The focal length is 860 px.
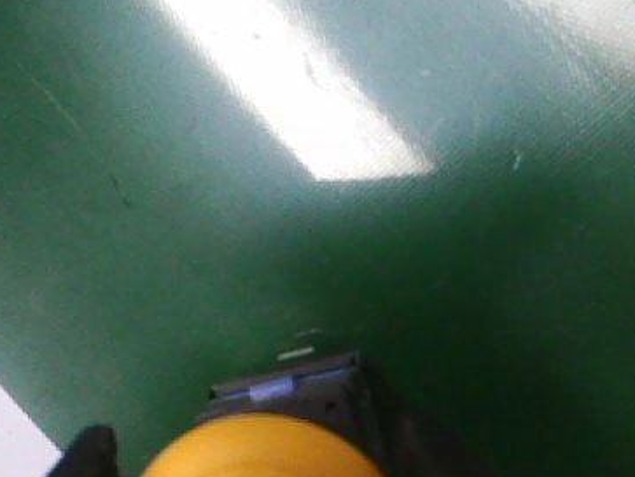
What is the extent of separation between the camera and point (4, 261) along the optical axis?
183 mm

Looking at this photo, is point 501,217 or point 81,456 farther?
point 501,217

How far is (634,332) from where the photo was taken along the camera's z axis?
172mm

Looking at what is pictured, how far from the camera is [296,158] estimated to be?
0.177 metres

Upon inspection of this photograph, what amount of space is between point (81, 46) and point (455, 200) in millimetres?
84

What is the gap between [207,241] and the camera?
0.179 meters

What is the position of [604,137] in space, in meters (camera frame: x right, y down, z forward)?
(0.055, -0.019, 0.172)

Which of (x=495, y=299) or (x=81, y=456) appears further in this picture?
(x=495, y=299)

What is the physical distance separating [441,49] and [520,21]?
0.016 m

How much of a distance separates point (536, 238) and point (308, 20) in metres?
0.063

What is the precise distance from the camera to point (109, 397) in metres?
0.182

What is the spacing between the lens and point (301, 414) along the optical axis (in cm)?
11.9

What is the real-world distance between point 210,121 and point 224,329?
0.044 metres

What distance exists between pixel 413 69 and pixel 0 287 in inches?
3.90

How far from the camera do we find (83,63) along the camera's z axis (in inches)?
7.11

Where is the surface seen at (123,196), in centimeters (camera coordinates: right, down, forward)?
(-4.1, -0.9, 18.1)

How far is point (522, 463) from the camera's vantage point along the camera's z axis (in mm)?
175

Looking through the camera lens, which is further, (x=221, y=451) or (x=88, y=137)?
(x=88, y=137)

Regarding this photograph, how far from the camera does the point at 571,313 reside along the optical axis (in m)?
0.173

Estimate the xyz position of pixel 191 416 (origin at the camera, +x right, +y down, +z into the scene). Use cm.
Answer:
(-2.7, 3.8, 18.1)
